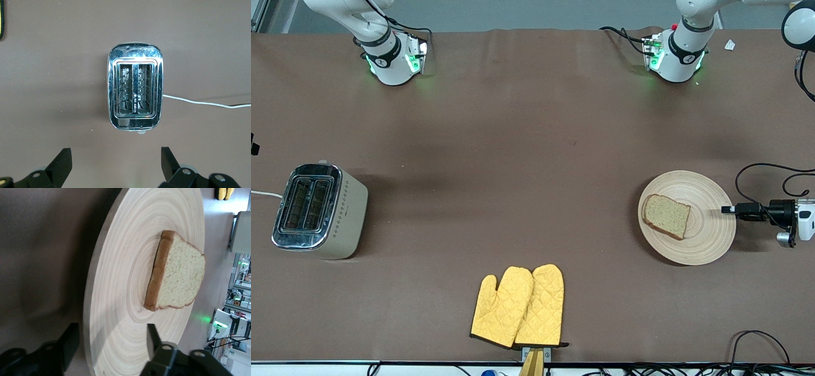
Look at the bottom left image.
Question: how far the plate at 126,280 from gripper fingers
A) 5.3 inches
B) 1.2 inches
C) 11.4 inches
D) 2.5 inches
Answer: D)

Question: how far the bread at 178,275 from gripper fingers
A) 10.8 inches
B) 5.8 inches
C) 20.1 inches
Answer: B)

